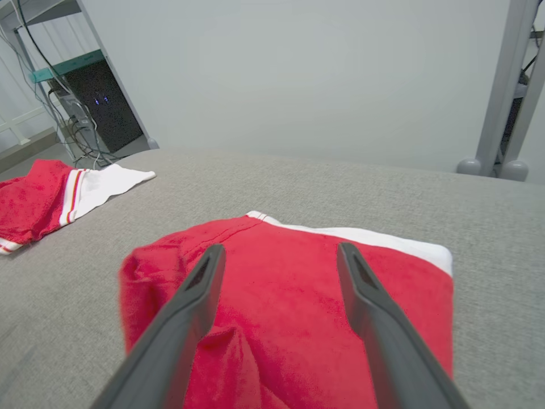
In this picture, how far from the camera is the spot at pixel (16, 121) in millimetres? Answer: about 1917 mm
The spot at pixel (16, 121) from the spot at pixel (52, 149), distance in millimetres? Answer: about 276 mm
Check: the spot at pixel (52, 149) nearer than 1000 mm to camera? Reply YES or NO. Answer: NO
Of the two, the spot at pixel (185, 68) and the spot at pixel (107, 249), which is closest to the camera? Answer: the spot at pixel (107, 249)
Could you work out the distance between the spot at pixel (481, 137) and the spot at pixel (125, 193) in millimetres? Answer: about 577 mm
